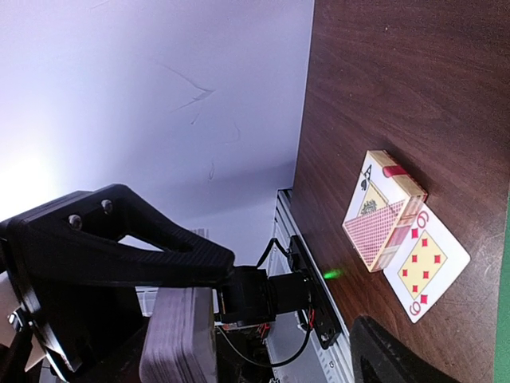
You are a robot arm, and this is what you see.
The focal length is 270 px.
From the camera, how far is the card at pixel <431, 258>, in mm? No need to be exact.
Approximately 174 millimetres

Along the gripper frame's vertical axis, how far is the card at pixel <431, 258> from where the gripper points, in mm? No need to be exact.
Down by 32 millimetres

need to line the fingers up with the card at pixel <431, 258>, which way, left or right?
Right

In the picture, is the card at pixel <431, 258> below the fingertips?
No

